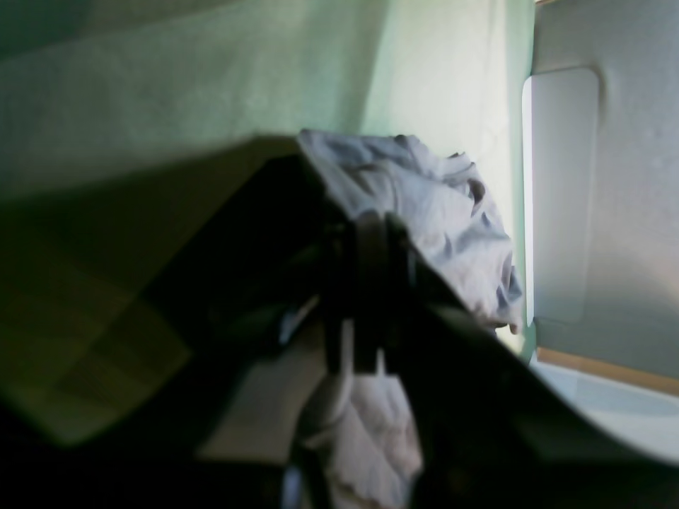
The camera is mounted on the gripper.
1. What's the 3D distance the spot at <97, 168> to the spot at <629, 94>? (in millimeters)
About 718 millimetres.
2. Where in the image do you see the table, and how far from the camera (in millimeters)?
<182, 107>, 196 millimetres
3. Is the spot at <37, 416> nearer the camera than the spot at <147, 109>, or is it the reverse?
The spot at <37, 416>.
